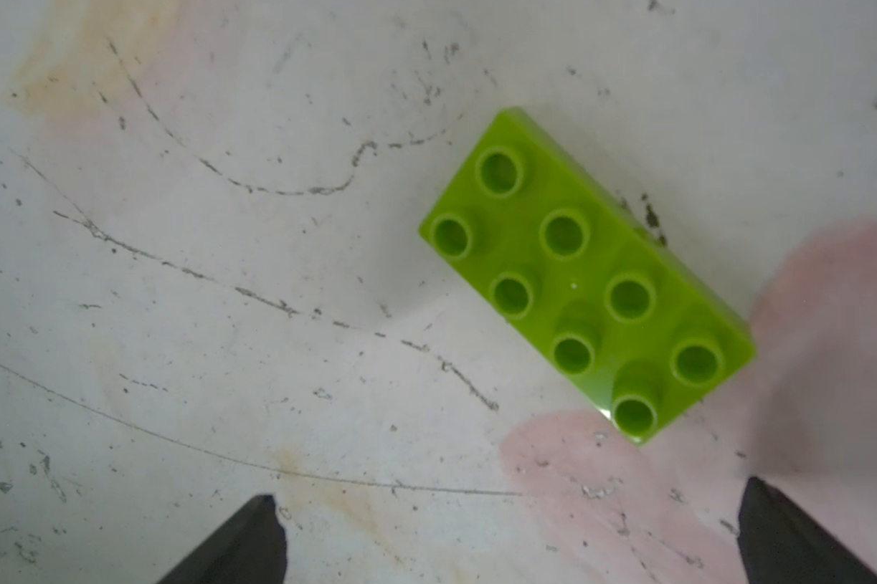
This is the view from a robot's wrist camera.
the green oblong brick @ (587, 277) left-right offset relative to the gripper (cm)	right 1.4
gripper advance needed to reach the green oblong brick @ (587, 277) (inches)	0.7
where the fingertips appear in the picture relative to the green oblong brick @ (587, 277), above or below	below
